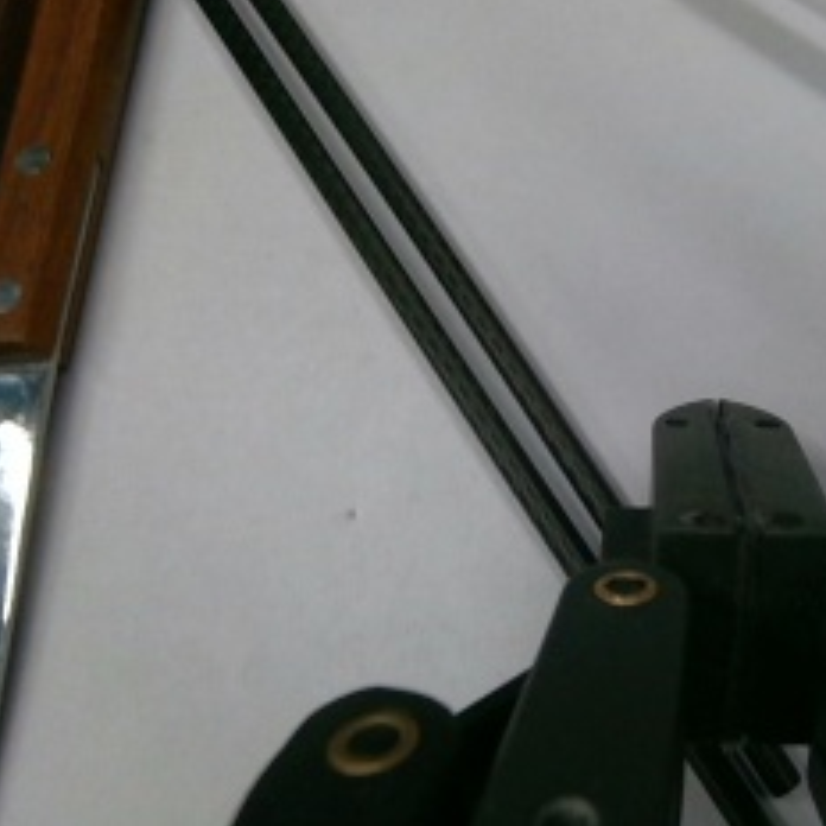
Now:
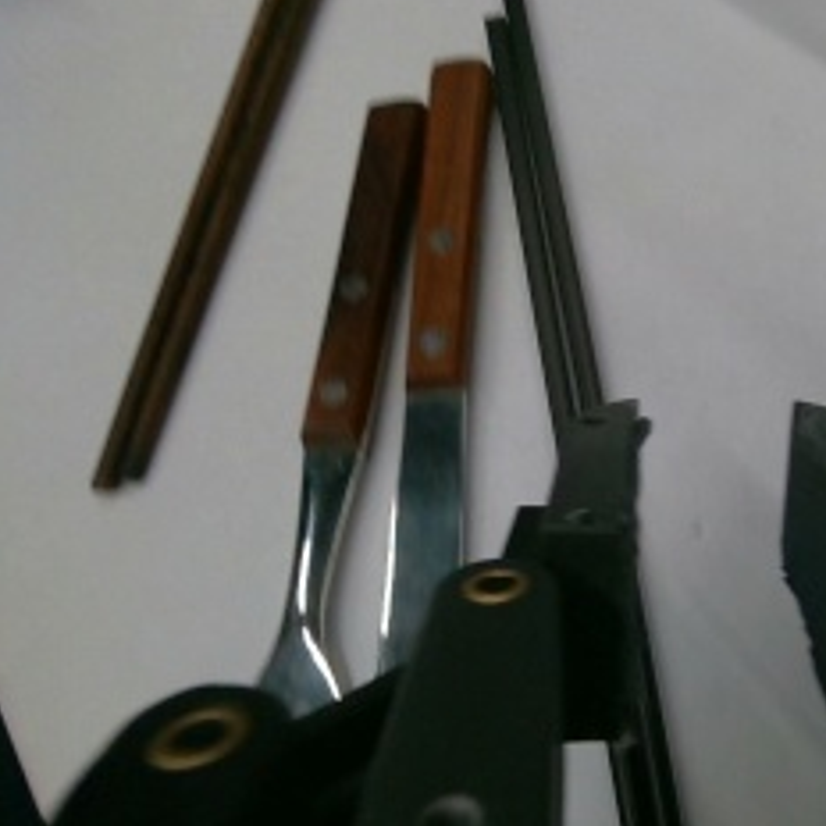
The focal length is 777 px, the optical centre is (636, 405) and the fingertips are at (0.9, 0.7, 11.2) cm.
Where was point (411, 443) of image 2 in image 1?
out of view
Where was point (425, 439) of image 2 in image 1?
out of view
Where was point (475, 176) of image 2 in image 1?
[107, 62]
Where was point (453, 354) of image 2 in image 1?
[28, 312]
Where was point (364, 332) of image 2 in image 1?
out of view
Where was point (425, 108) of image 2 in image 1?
out of view
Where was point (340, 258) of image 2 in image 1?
out of view
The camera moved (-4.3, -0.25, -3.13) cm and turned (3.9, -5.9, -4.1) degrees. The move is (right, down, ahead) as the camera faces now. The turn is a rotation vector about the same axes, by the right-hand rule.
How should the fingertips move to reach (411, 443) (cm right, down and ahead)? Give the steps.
In image 1: out of view, so can't triangulate
Estimated depth ≈ 15.8 cm
Right of the camera = (x − centre x) × depth ÷ focal length = (411 − 636) × 15.8 ÷ 777 = -4.6 cm
Down from the camera = (y − centre y) × depth ÷ focal length = (443 − 405) × 15.8 ÷ 777 = 0.8 cm
From the fingertips = (right, down, depth) − fingertips = (-4.6, 0.8, 15.8) − (0.9, 0.7, 11.2) = (-5.5, 0.1, 4.6) cm
Would closing now pinch that exact spot? no
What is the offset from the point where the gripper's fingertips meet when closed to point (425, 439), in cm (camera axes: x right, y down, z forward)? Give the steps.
In image 1: out of view, so can't triangulate
Estimated depth ≈ 15.7 cm
Right of the camera = (x − centre x) × depth ÷ focal length = (425 − 636) × 15.7 ÷ 777 = -4.3 cm
Down from the camera = (y − centre y) × depth ÷ focal length = (439 − 405) × 15.7 ÷ 777 = 0.7 cm
From the fingertips = (right, down, depth) − fingertips = (-4.3, 0.7, 15.7) − (0.9, 0.7, 11.2) = (-5.2, 0.0, 4.5) cm
Would closing now pinch that exact spot? no
